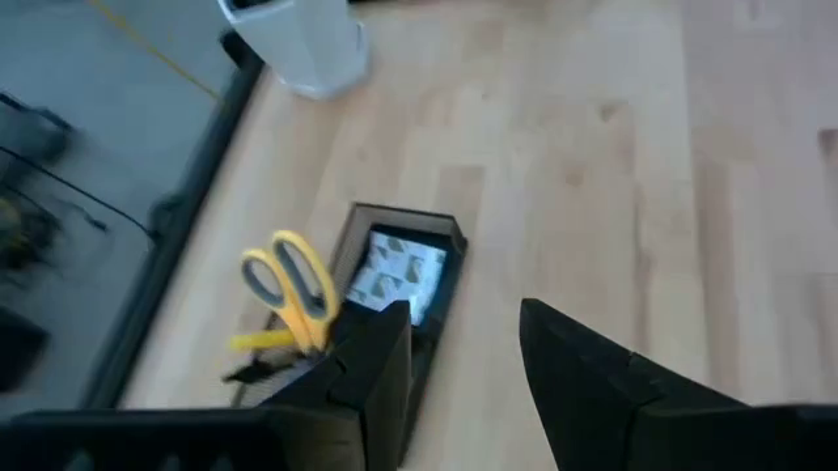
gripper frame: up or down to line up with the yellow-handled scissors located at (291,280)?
down
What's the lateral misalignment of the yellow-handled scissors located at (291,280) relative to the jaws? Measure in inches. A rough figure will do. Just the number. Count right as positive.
-4
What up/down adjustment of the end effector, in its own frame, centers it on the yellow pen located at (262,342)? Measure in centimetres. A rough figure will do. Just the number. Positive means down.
12
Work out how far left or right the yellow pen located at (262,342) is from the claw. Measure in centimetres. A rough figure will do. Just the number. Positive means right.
-13
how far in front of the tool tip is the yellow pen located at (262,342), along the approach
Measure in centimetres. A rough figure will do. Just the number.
17
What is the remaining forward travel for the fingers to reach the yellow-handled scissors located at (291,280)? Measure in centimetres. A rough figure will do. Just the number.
17
